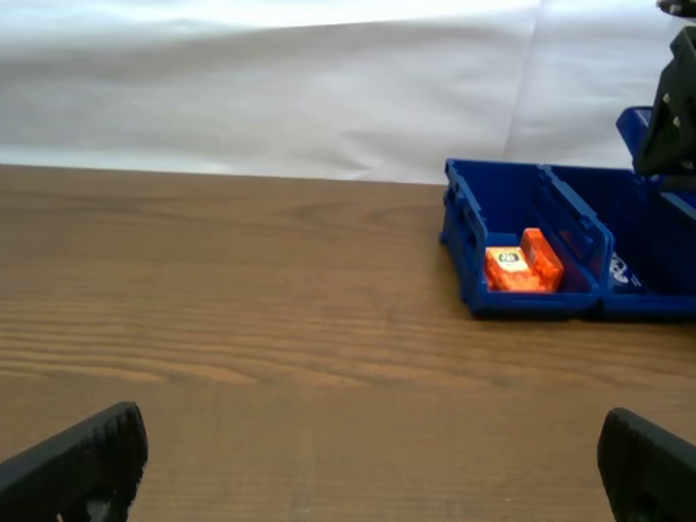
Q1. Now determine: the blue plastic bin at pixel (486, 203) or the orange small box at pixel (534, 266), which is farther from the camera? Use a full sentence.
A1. When the blue plastic bin at pixel (486, 203) and the orange small box at pixel (534, 266) are compared by camera distance, the farther is the blue plastic bin.

